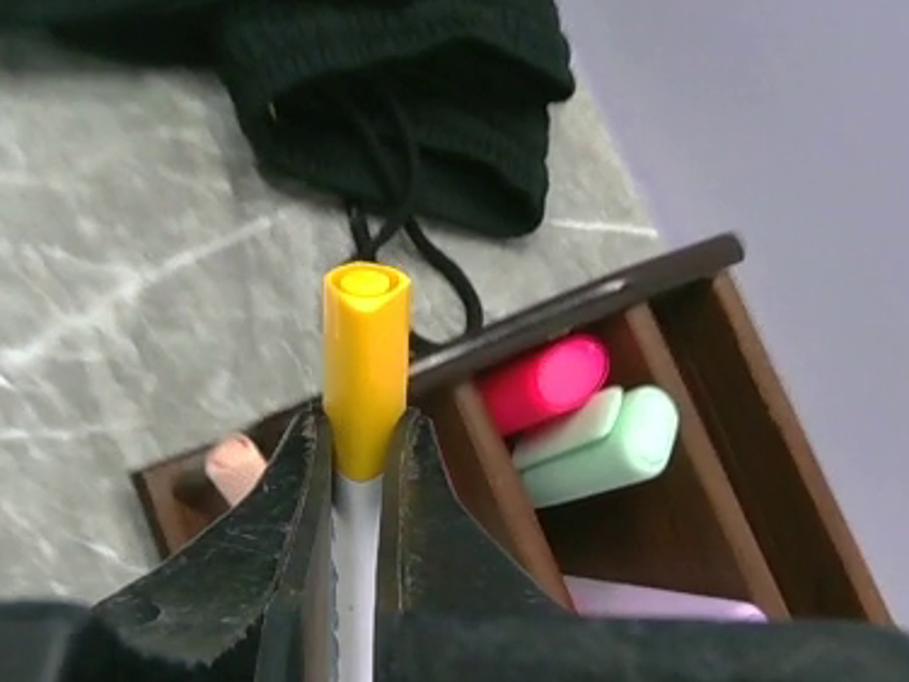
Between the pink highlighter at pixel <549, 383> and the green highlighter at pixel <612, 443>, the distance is 2 cm.
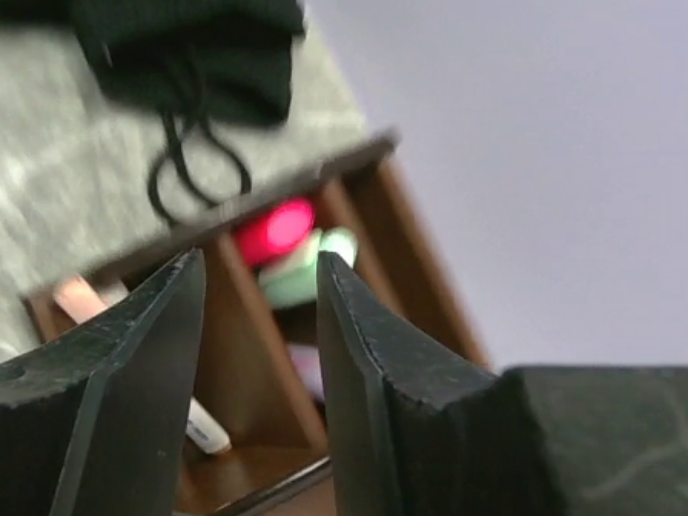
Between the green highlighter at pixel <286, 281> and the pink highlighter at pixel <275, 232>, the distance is 2 cm.
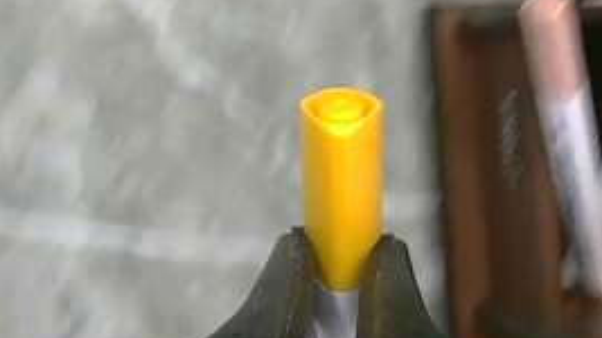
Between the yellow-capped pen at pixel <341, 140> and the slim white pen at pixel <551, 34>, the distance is 13 cm.
